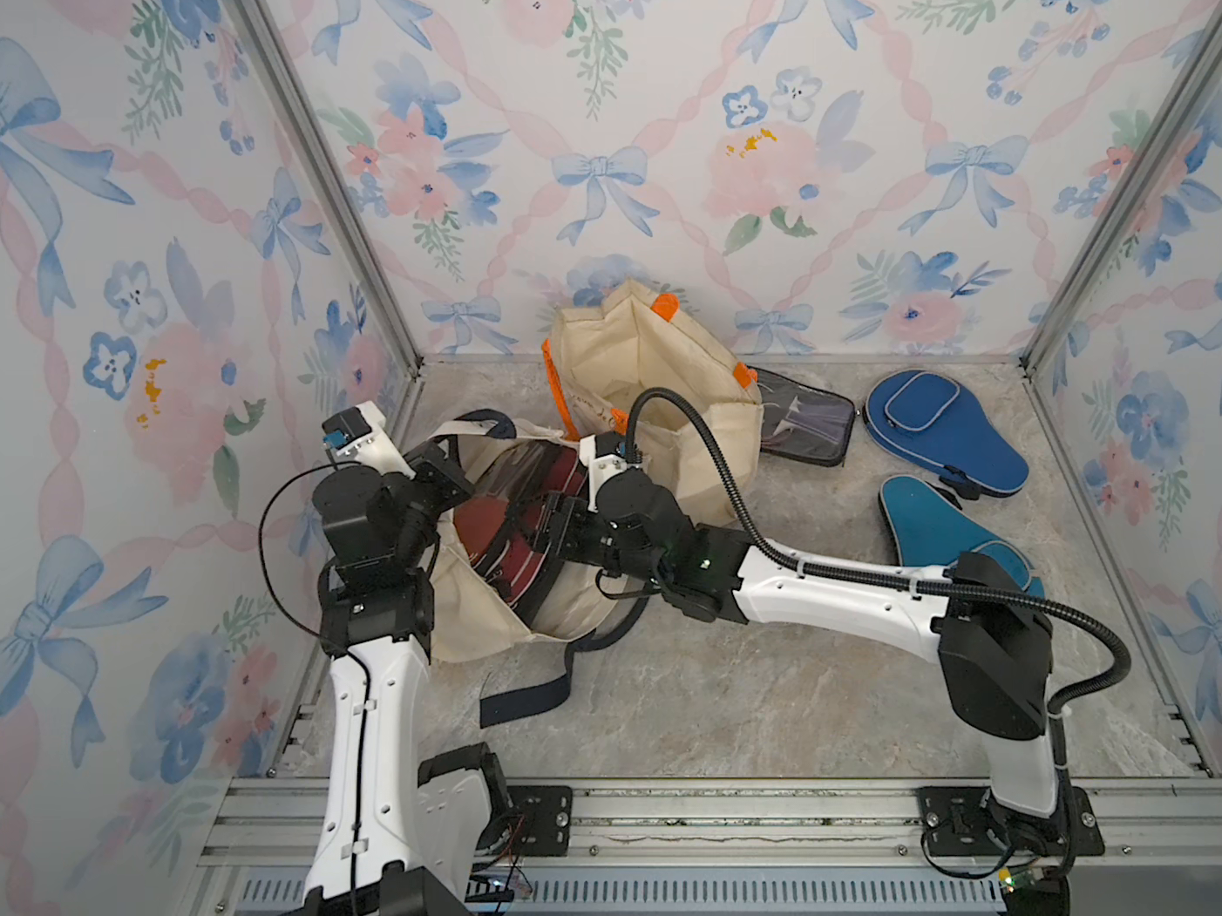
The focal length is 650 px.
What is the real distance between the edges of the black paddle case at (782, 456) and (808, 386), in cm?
15.8
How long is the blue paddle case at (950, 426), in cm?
28.8
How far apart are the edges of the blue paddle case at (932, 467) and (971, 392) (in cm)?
16.6
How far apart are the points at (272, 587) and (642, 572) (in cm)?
31.9
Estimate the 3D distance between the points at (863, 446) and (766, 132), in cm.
52.4
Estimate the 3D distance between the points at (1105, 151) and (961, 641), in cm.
85.2
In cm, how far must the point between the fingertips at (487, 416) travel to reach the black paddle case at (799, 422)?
55.1
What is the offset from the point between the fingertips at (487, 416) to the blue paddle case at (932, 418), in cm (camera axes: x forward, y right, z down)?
33.0, 64.0, -0.1
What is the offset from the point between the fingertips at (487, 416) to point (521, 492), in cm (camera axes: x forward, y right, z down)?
11.7, 1.0, 10.1
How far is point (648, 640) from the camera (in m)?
0.899
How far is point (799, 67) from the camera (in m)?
0.870
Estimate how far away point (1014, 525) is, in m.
1.012
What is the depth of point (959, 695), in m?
0.492
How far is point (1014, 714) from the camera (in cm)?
47.4
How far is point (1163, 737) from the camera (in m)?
0.824
